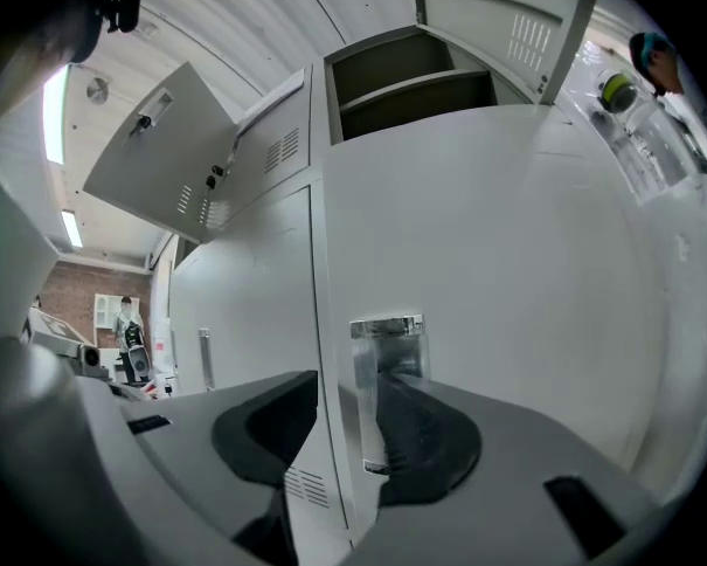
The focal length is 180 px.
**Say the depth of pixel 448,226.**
approximately 11.2 cm

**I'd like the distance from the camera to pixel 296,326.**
approximately 15.6 cm

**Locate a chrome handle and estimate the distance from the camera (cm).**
387,347, 12.2 cm

